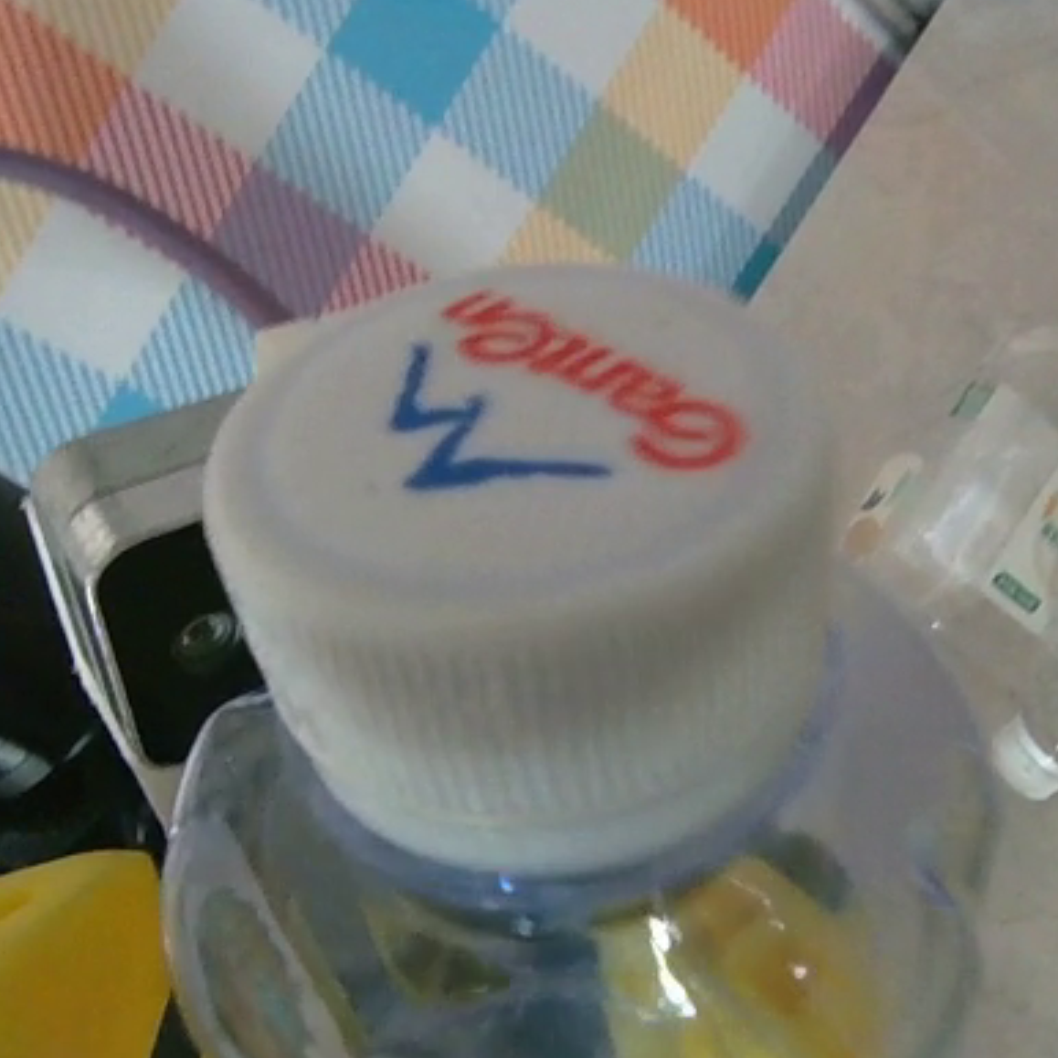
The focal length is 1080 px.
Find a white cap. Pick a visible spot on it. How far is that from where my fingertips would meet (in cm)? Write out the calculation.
Where the fingertips would meet: at (645, 903), depth ≈ 9.3 cm
White cap: at (1029, 768), depth ≈ 39.9 cm
Forward = object depth - fingertip depth = 39.9 - 9.3 = 30.6 cm
Right of the fingertips ≈ 14.7 cm
Down from the fingertips ≈ 6.6 cm
Straight-line distance = √(forward² + right² + down²) = √(30.6² + 14.7² + 6.6²) = 34.6 cm
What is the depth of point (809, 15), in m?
0.828
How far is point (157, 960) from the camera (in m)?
0.095
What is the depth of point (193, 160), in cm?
69.5
